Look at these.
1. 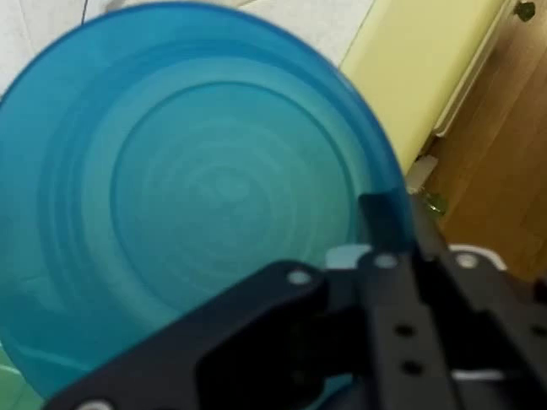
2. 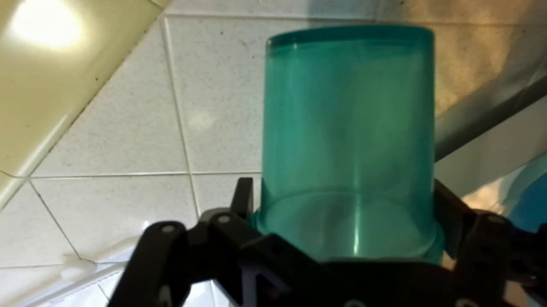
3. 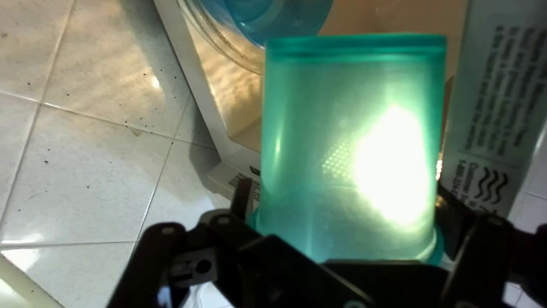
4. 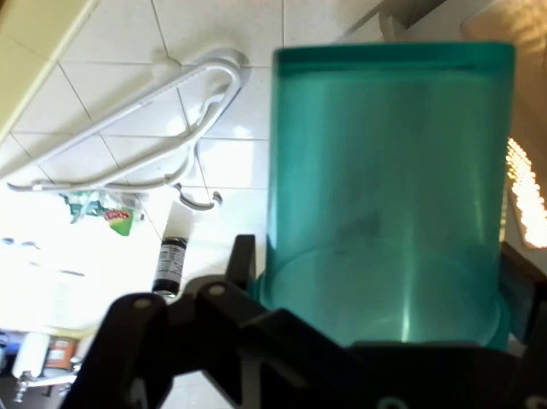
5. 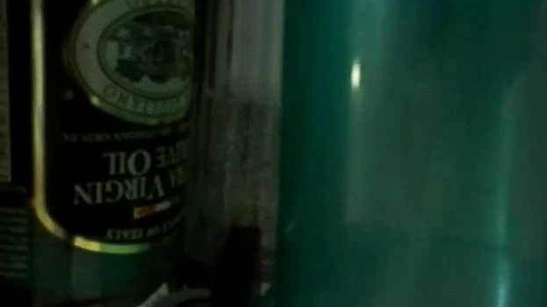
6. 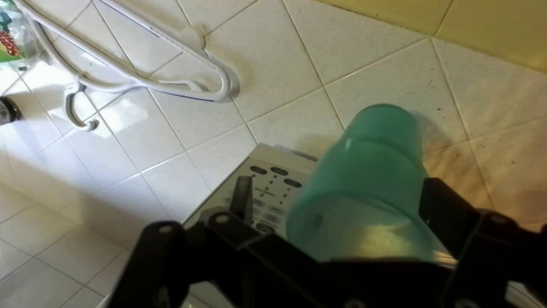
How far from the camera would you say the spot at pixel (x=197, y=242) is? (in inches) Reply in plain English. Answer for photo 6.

Along the camera's viewing axis, the spot at pixel (x=197, y=242) is 4.4 in out.

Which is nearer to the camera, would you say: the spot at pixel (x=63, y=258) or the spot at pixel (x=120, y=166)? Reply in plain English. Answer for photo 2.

Depth-wise, of the spot at pixel (x=63, y=258) and the spot at pixel (x=120, y=166), the nearer is the spot at pixel (x=120, y=166).

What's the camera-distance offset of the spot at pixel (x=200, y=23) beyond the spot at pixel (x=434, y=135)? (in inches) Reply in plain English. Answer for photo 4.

Compared with the spot at pixel (x=434, y=135), the spot at pixel (x=200, y=23) is farther from the lens by 9.6 in.

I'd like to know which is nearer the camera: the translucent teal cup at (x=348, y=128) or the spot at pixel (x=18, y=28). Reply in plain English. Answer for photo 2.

Depth-wise, of the translucent teal cup at (x=348, y=128) and the spot at pixel (x=18, y=28), the nearer is the translucent teal cup at (x=348, y=128).

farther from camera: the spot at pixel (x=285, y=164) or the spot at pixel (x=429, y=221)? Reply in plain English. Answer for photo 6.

Between the spot at pixel (x=429, y=221) and the spot at pixel (x=285, y=164), the one that lies farther from the camera is the spot at pixel (x=285, y=164).

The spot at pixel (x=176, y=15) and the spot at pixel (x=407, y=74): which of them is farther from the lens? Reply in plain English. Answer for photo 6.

Of the two, the spot at pixel (x=176, y=15) and the spot at pixel (x=407, y=74), the farther is the spot at pixel (x=176, y=15).

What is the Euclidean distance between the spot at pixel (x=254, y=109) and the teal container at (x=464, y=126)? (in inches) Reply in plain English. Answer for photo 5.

A string stretched from the spot at pixel (x=254, y=109) to the teal container at (x=464, y=126) would measure 2.9 in.

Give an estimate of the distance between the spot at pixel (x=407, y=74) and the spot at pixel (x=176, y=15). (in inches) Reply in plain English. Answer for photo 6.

Going straight from the spot at pixel (x=407, y=74) to the spot at pixel (x=176, y=15) covers 10.3 in.

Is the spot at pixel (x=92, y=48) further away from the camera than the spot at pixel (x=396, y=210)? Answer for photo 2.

Yep

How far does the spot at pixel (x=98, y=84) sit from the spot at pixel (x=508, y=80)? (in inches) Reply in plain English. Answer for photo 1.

The spot at pixel (x=98, y=84) lies at a distance from the spot at pixel (x=508, y=80) of about 44.0 in.

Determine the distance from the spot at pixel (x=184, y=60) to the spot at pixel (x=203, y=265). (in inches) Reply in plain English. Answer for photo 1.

The straight-line distance between the spot at pixel (x=184, y=60) and the spot at pixel (x=203, y=265) is 2.5 in.

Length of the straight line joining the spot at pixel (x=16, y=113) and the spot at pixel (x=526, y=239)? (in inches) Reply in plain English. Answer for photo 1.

A string stretched from the spot at pixel (x=16, y=113) to the spot at pixel (x=526, y=239) would measure 45.0 in.

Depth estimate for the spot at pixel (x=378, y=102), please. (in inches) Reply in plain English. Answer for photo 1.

In camera coordinates, the spot at pixel (x=378, y=102) has a depth of 12.0 in.

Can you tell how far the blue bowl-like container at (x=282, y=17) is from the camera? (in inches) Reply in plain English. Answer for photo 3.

The distance between the lens and the blue bowl-like container at (x=282, y=17) is 10.2 in.

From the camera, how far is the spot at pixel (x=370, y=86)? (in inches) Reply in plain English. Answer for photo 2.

The scene depth at the spot at pixel (x=370, y=86) is 4.8 in.

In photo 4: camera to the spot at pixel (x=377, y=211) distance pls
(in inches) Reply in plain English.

The camera is separated from the spot at pixel (x=377, y=211) by 5.1 in.

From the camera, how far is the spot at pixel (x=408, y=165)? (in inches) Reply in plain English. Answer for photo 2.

From the lens, the spot at pixel (x=408, y=165) is about 5.0 in away.

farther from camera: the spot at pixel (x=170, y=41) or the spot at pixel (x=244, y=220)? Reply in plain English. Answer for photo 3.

From the camera's viewpoint, the farther of the spot at pixel (x=170, y=41) and the spot at pixel (x=244, y=220) is the spot at pixel (x=170, y=41).

